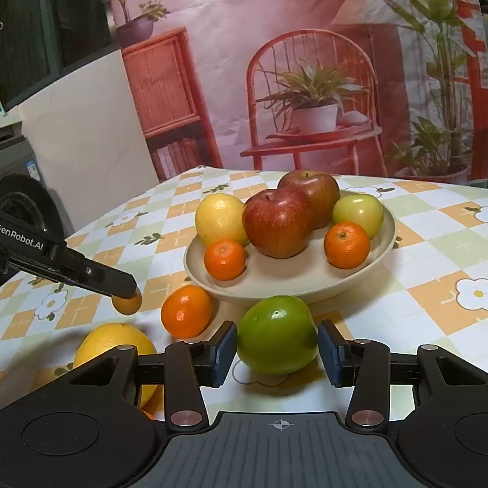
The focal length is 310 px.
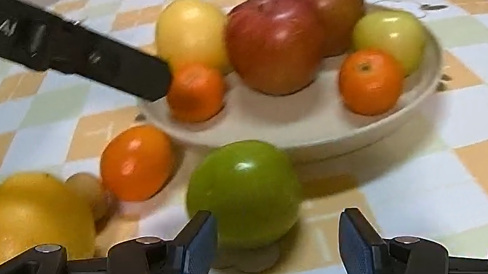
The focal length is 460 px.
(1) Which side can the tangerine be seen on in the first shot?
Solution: right
